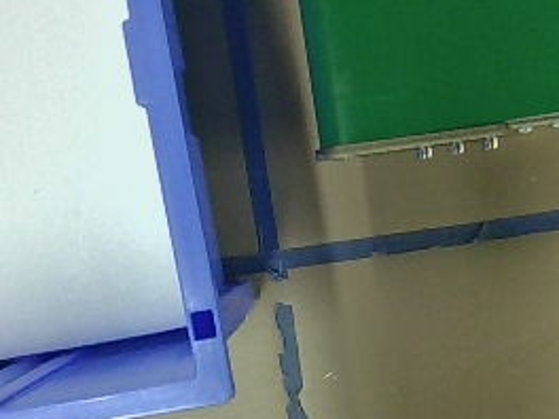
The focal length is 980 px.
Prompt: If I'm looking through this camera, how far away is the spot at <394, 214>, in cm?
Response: 48.7 centimetres.

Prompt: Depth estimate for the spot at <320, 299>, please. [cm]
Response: 49.0 centimetres.

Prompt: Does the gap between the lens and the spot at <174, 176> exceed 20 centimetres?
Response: Yes.

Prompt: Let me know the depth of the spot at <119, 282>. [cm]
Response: 46.1 centimetres.

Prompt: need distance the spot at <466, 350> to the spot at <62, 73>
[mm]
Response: 233 millimetres.

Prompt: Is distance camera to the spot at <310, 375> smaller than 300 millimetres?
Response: No.

